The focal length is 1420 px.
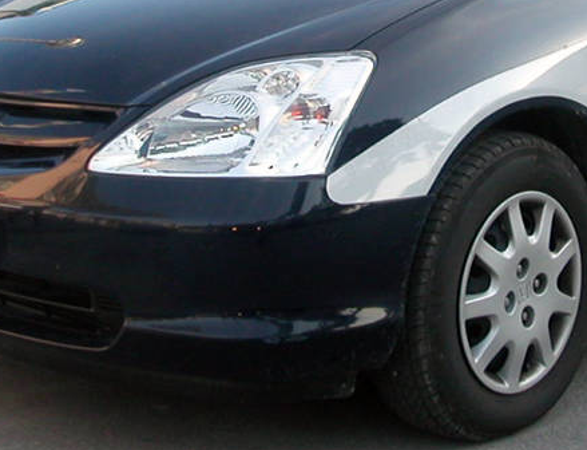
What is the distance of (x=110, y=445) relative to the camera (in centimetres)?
364

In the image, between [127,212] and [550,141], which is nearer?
[127,212]

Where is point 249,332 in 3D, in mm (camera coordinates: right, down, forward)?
(-94, 232, 3138)

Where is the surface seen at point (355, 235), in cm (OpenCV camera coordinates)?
(14, 2, 315)

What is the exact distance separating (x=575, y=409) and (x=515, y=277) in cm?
55

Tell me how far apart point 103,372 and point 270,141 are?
655 mm

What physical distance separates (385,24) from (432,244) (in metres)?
0.53

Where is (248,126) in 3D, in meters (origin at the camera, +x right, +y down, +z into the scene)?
(-0.10, -0.22, 3.16)

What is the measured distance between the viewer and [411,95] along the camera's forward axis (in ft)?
10.7

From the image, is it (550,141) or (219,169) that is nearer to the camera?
(219,169)

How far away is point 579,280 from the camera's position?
3.70 m

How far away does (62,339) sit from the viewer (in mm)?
3346

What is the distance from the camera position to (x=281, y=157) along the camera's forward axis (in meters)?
3.12

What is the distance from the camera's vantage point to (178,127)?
3187 millimetres

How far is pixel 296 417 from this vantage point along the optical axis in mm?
3798

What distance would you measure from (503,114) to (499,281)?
0.41m

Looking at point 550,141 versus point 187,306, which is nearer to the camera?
point 187,306

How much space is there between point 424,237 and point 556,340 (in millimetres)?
603

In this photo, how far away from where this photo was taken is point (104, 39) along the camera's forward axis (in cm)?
348

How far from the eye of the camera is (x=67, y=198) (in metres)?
3.21

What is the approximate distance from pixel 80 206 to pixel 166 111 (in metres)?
0.28
